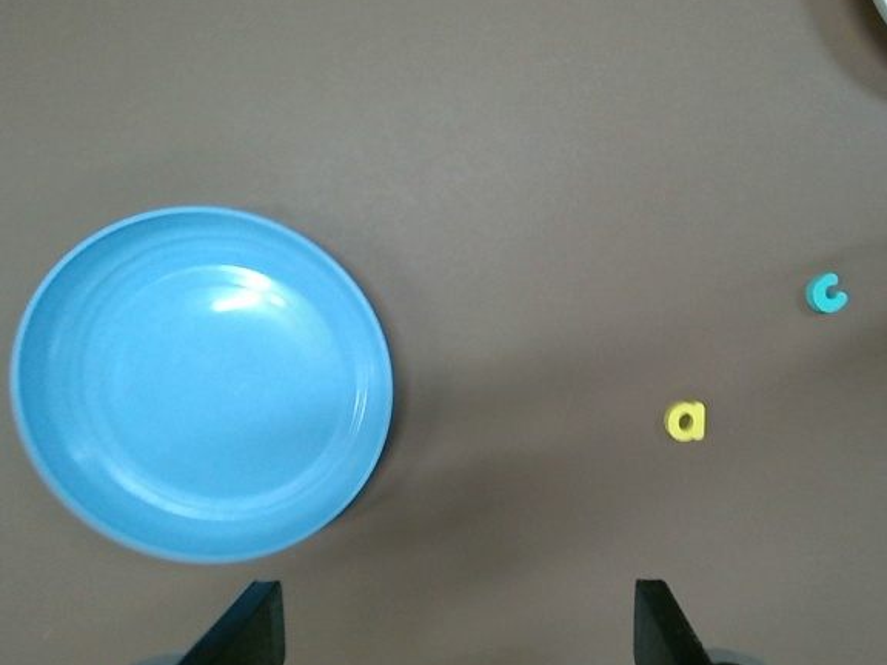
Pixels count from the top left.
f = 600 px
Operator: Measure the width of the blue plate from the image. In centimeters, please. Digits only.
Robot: 19.7
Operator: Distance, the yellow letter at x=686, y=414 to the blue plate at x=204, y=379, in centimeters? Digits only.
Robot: 29.8
